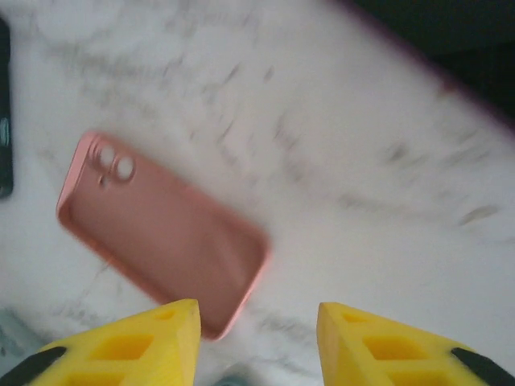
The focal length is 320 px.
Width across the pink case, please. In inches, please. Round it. 3 inches
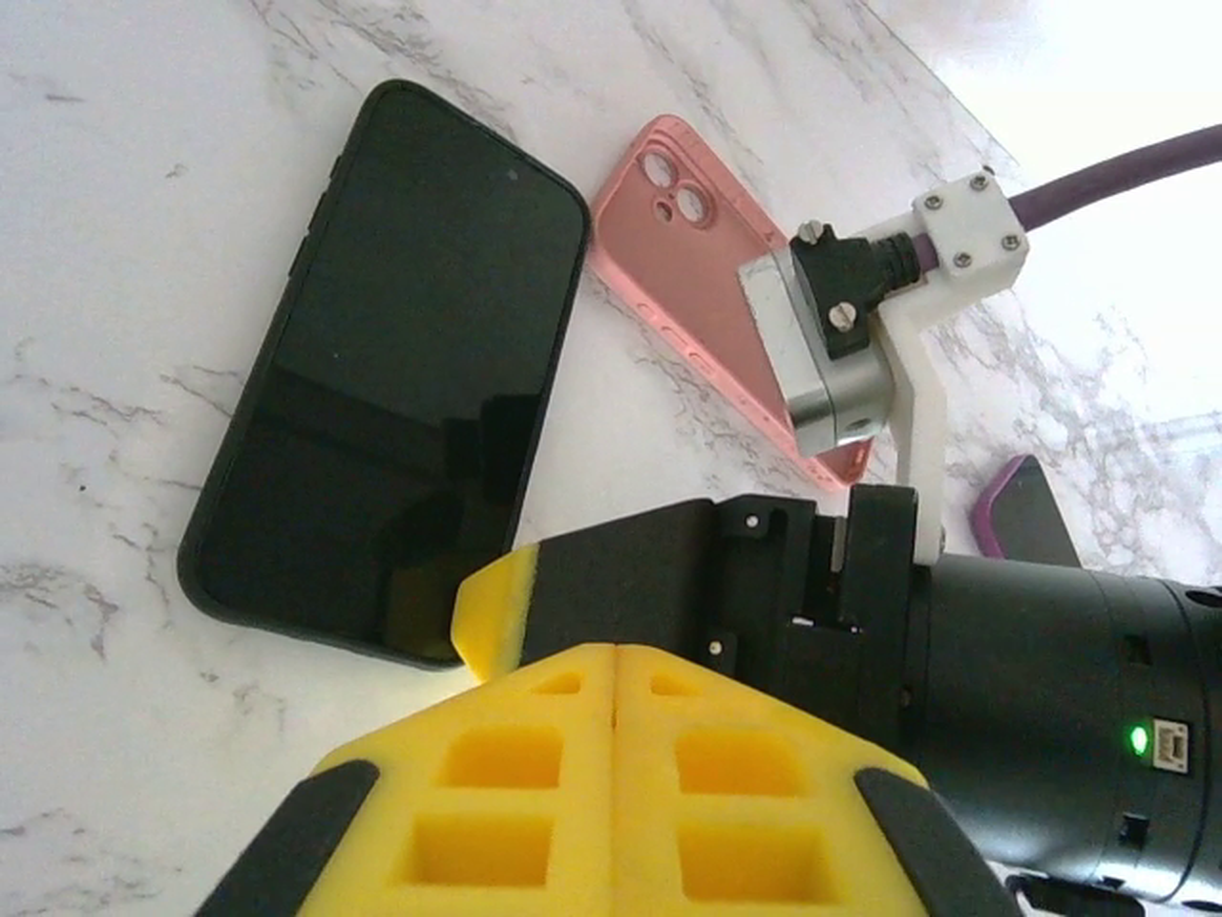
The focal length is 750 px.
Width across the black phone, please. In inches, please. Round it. 3 inches
